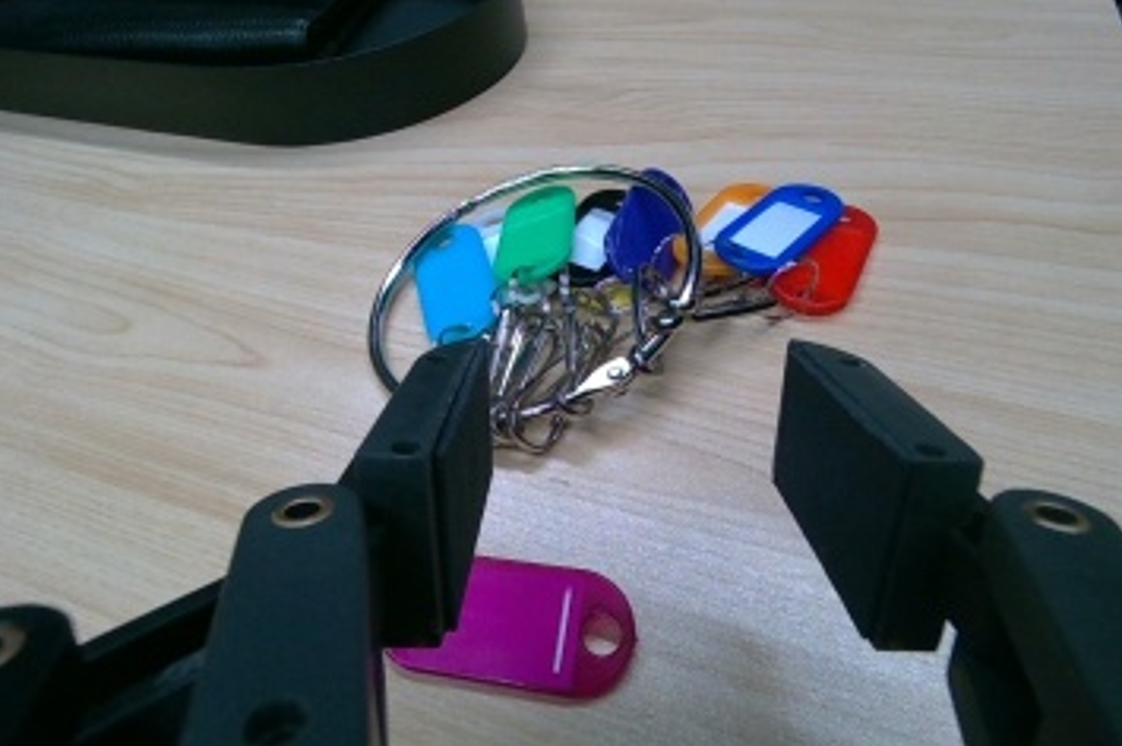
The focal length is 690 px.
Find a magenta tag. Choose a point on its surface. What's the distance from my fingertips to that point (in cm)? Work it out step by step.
Where the fingertips would meet: at (634, 409), depth ~ 11.2 cm
Magenta tag: at (529, 630), depth ~ 12.1 cm
Ahead = object depth - fingertip depth = 12.1 - 11.2 = 0.9 cm
Right of the fingertips ~ -1.8 cm
Down from the fingertips ~ 3.9 cm
Distance = sqrt(ahead**2 + right**2 + down**2) = sqrt(0.9**2 + (-1.8)**2 + 3.9**2) = 4.4 cm
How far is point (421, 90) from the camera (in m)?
0.251
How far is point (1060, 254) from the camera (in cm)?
18.2
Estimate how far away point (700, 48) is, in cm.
28.1
